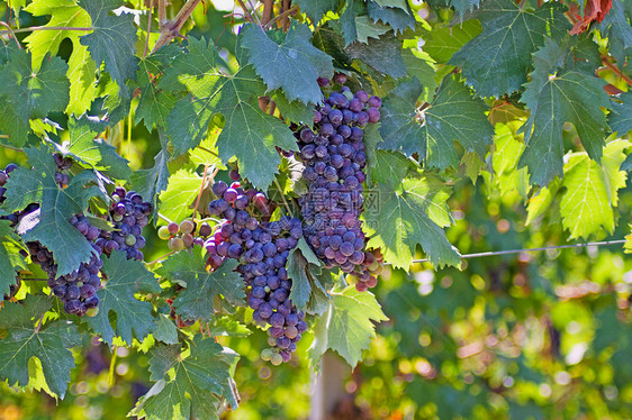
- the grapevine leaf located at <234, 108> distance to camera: 95.8 centimeters.
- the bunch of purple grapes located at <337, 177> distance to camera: 96.2 centimeters.
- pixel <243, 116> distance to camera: 95.3 centimeters.
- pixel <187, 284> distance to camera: 99.0 centimeters.
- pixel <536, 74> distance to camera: 99.6 centimeters.
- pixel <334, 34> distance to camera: 101.9 centimeters.
